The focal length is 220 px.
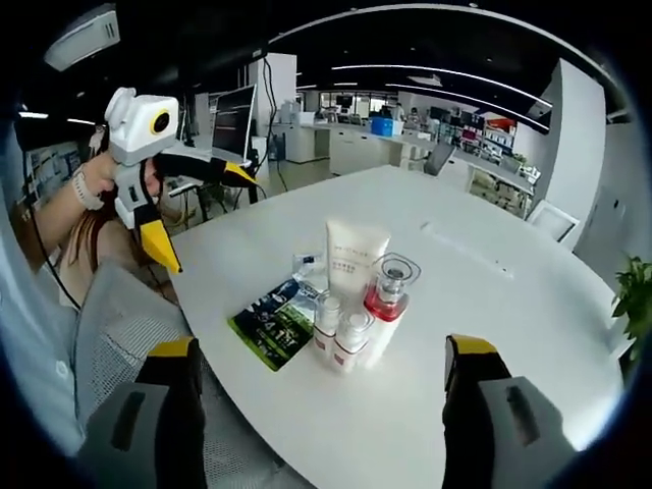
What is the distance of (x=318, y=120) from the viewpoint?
3635mm

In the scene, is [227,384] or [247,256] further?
[247,256]

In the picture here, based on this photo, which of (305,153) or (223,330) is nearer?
(223,330)

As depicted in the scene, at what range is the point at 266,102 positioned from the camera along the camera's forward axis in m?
3.39

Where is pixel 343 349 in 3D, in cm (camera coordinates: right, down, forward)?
(2.0, 10.6, 19.5)

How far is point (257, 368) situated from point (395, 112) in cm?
598.6

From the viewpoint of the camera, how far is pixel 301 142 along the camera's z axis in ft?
11.00

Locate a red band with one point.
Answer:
(386, 308)

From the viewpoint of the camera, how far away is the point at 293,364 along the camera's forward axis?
0.822ft

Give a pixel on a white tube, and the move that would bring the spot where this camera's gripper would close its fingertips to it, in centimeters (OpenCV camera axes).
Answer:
(354, 257), offset (1.7, -4.3, 7.1)

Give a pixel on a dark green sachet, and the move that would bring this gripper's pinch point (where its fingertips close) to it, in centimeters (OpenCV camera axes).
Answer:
(275, 321), offset (-8.4, 6.2, 17.6)

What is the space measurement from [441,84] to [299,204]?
5.94 meters

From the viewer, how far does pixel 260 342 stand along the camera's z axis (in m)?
0.27

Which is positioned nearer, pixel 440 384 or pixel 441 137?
pixel 440 384

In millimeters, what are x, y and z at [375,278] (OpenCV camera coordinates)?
(46, 31, 185)

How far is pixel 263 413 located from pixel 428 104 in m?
6.27

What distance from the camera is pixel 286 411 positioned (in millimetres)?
195

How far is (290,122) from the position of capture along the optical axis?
130.81 inches

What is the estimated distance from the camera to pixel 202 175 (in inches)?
8.75

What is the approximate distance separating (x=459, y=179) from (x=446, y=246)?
6.507 ft
